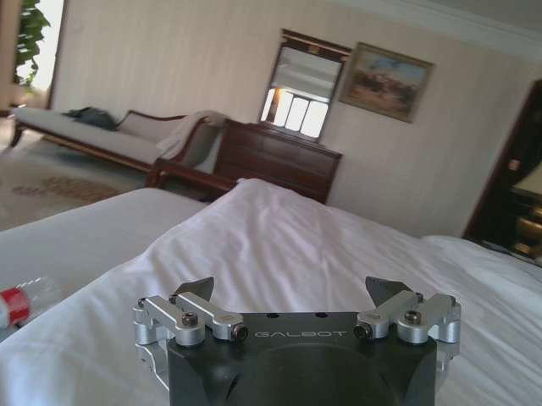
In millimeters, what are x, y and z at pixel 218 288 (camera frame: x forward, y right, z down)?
(587, -96, 144)

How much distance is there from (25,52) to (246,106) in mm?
2944

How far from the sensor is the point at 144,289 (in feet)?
1.625

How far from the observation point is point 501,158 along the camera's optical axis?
3358mm

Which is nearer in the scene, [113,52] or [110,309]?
[110,309]

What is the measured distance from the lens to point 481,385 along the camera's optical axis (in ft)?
1.864

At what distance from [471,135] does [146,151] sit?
3.278 meters

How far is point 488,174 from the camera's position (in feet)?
11.497

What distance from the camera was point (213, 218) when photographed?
990 mm

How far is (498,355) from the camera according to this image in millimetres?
689

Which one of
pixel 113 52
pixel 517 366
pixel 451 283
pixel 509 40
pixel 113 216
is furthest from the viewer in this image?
pixel 113 52

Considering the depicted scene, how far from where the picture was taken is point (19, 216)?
190.4 cm

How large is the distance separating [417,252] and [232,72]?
2942 millimetres

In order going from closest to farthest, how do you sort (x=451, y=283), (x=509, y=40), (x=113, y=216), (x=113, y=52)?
(x=451, y=283), (x=113, y=216), (x=509, y=40), (x=113, y=52)

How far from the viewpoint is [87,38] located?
364.6 centimetres

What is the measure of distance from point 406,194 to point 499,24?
184.6 centimetres

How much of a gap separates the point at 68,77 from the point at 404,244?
4.031 m

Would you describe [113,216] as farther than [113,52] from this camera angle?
No

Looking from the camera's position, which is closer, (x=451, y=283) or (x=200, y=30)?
(x=451, y=283)

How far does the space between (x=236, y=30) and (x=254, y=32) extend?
7.49 inches

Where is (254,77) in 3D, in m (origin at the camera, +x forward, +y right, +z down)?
(3.555, -0.196, -1.387)

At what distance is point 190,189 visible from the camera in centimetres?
350.7

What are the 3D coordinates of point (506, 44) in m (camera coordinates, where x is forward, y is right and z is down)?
(3.270, 2.311, -1.609)
